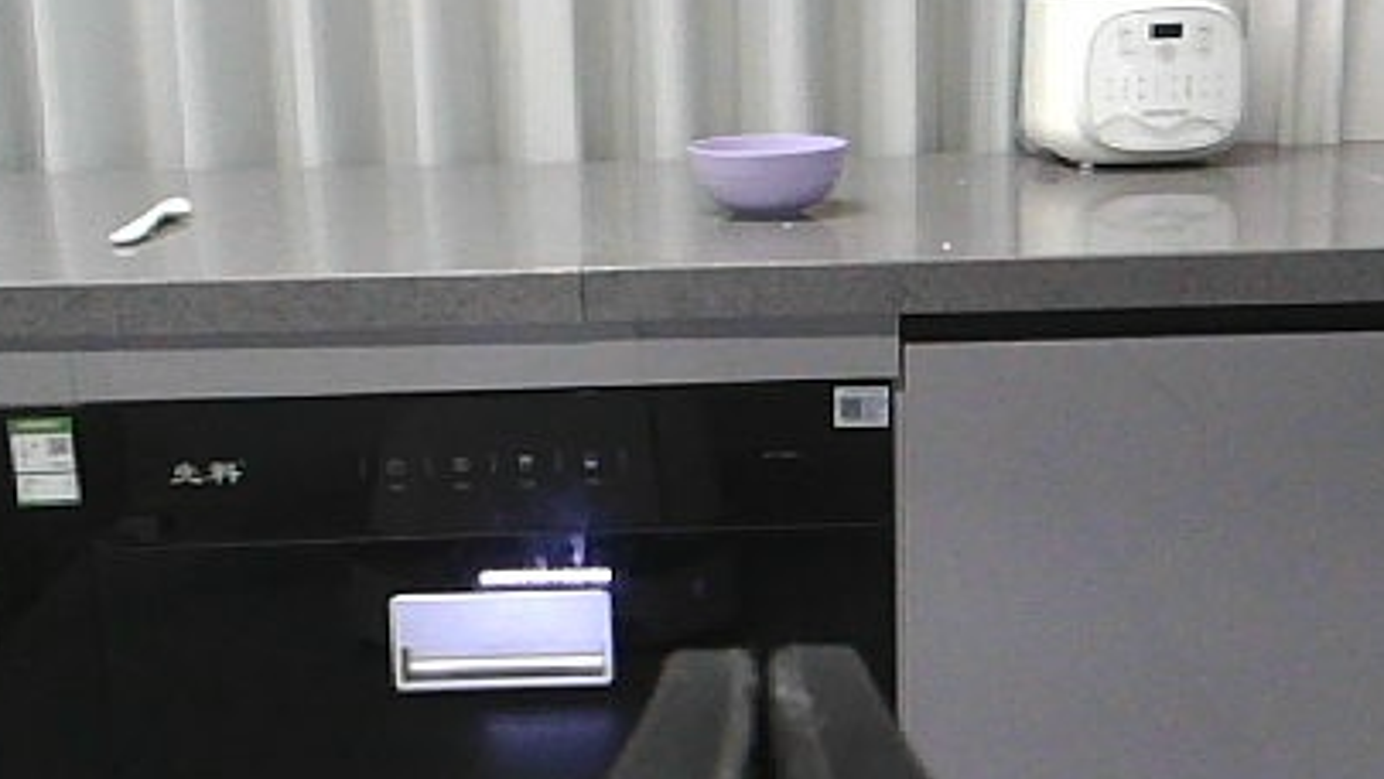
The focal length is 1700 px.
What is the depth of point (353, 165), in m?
1.82
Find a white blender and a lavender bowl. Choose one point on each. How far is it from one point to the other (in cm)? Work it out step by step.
White blender: at (1136, 8), depth: about 156.6 cm
Lavender bowl: at (750, 172), depth: about 134.6 cm
Difference across the image: about 39.3 cm
Depth difference = 156.6 - 134.6 = 22.0 cm
Total distance = sqrt(difference across the image^2 + depth difference^2) = sqrt(39.3^2 + 22.0^2) = 45.0 cm
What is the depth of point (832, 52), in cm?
180.6
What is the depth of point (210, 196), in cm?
157.5
